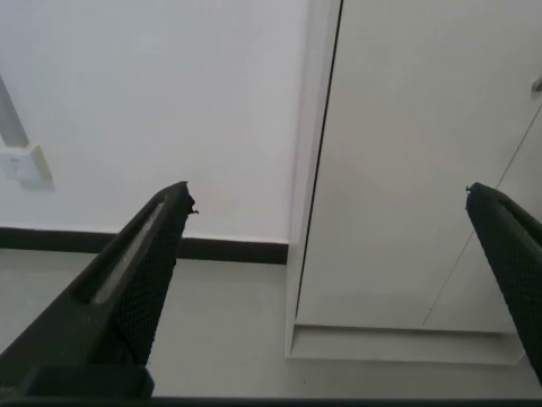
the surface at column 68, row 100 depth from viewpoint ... 59 cm
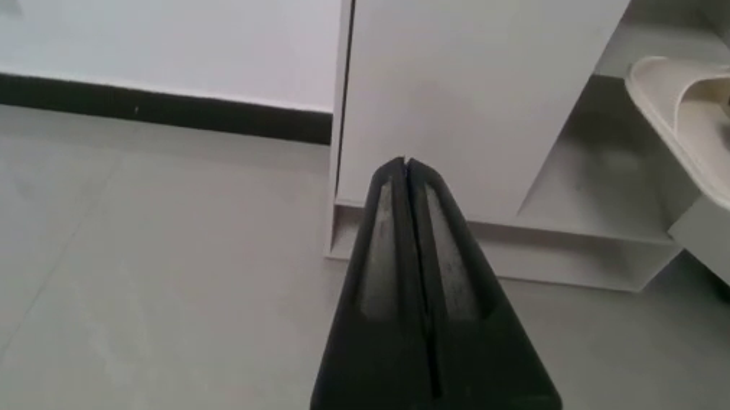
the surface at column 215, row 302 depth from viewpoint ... 55 cm
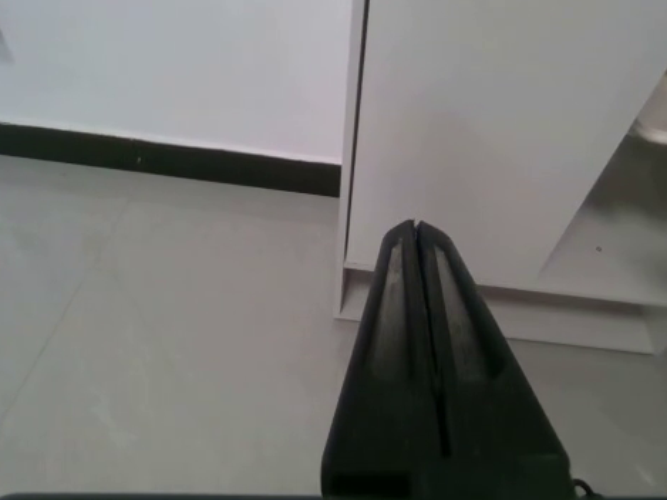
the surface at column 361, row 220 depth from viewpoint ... 42 cm
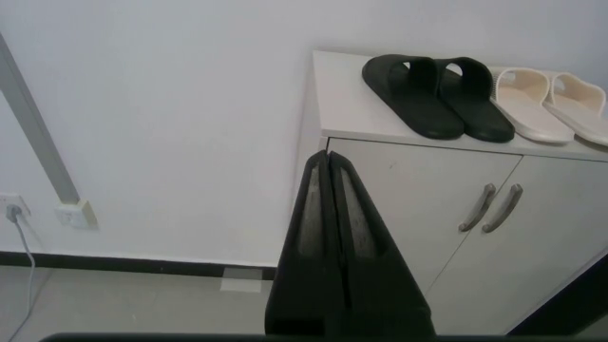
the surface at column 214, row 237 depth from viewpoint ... 73 cm
